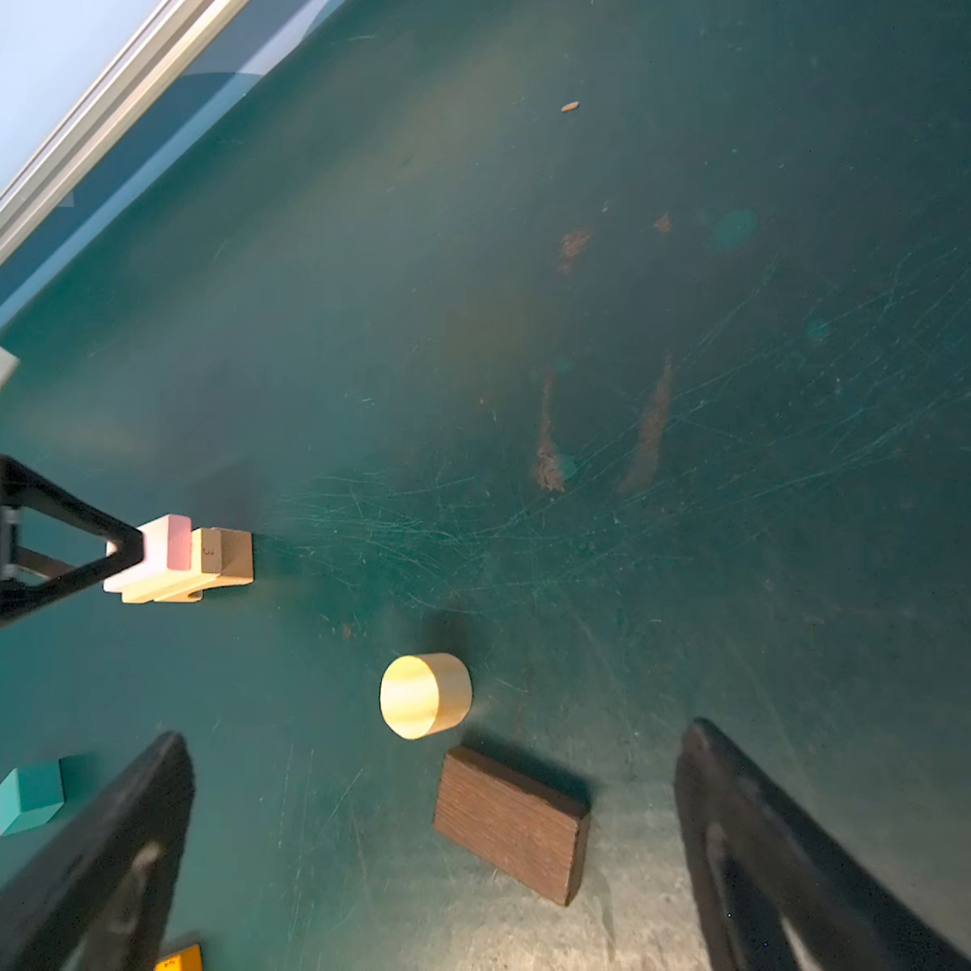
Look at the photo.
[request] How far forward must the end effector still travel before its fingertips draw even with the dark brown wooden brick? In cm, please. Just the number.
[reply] 6.9
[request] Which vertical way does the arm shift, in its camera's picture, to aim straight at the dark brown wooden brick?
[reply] down
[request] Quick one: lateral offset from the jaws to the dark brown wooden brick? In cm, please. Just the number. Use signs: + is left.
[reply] -3.6
